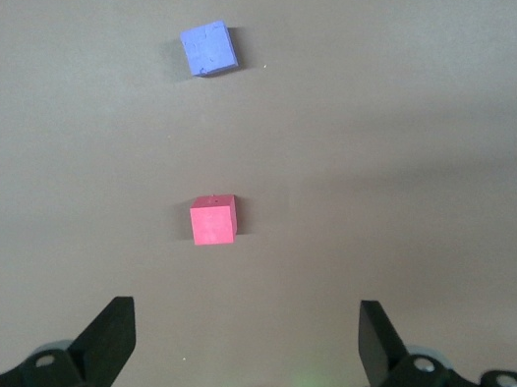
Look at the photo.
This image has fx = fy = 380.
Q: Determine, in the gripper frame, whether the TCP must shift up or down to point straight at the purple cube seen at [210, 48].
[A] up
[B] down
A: A
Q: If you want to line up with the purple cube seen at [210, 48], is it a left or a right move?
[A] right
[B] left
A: B
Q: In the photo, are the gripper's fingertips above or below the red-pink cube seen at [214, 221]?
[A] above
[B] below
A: B
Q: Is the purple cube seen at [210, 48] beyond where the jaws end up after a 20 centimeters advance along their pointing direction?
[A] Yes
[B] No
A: A
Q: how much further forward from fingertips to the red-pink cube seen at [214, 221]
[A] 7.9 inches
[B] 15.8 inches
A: B
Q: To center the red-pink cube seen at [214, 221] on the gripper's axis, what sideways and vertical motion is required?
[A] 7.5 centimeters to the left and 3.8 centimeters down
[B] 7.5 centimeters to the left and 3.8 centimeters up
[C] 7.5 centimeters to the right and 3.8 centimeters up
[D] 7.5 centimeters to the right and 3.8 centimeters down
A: A
